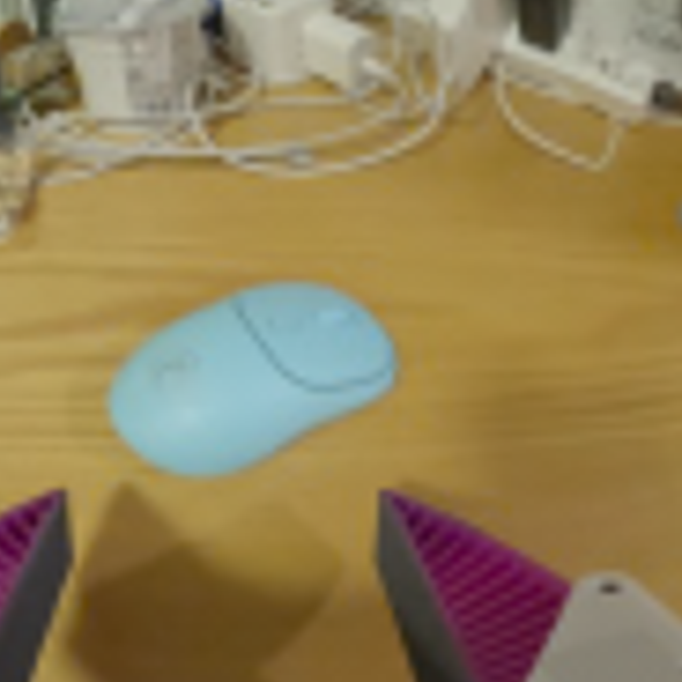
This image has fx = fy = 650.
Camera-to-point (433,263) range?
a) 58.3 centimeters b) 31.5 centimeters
b
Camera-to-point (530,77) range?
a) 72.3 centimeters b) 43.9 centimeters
b
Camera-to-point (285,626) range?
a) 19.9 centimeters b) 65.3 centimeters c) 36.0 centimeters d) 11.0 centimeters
a
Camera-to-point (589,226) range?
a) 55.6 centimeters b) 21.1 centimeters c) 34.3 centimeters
c
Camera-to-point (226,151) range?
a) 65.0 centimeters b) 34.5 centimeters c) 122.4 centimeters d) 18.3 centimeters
b
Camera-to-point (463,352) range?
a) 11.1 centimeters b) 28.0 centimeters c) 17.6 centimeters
b
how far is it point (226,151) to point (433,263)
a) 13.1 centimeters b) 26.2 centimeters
a
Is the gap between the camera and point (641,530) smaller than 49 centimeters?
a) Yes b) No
a
